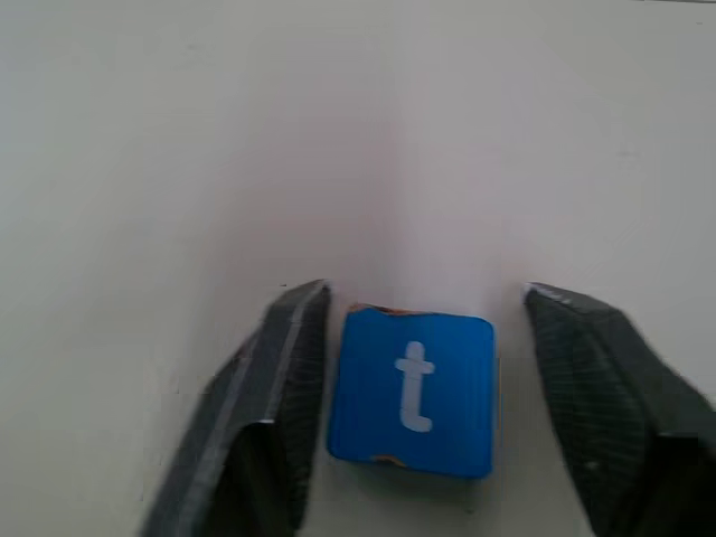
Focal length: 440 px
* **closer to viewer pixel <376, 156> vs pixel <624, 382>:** pixel <624, 382>
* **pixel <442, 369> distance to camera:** 8.6 centimetres
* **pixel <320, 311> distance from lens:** 9.5 centimetres
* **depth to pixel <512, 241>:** 10.9 centimetres
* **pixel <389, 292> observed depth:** 10.2 centimetres
